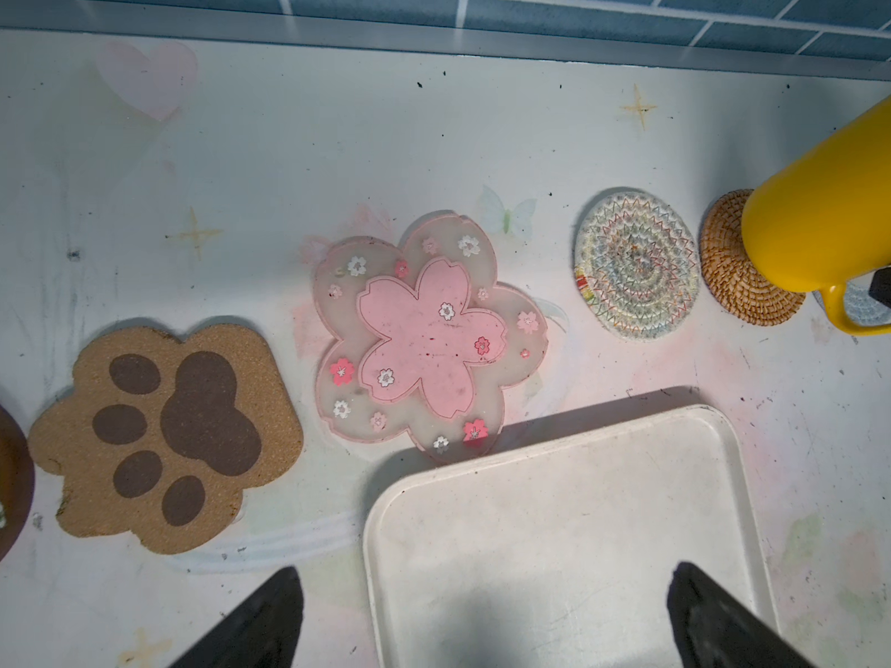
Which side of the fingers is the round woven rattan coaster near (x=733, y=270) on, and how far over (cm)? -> right: 20.4 cm
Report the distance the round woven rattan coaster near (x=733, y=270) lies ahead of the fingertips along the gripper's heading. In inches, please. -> about 9.3 in
